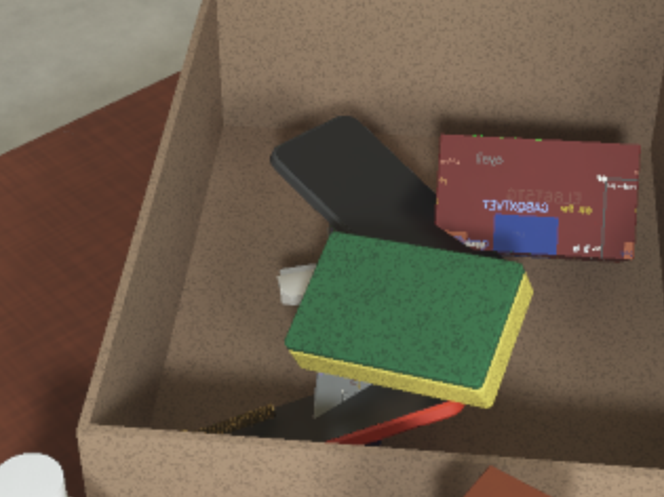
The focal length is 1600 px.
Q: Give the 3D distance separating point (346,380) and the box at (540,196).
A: The real-world distance between point (346,380) and the box at (540,196) is approximately 16.5 centimeters.
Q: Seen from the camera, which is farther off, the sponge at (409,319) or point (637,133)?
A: Seen from the camera, of the sponge at (409,319) and point (637,133) the further one is point (637,133).
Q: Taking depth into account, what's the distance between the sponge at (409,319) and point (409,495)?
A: Straight-line distance, the sponge at (409,319) to point (409,495): 10.3 centimeters.
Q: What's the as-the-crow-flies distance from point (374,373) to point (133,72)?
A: The vector from point (374,373) to point (133,72) has a length of 151.1 centimeters.
